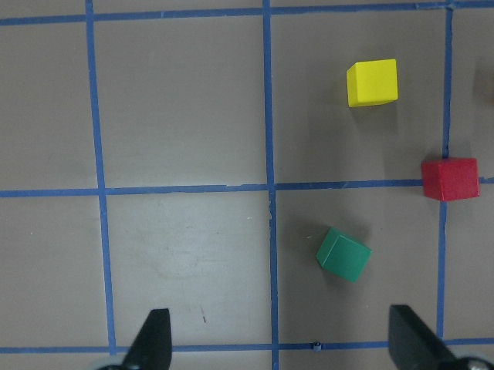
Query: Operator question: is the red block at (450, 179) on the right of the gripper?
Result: yep
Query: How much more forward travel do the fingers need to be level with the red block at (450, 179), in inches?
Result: 11.6
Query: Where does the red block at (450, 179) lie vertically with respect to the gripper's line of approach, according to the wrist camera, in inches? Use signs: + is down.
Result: -1.3
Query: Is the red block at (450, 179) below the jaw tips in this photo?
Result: nope
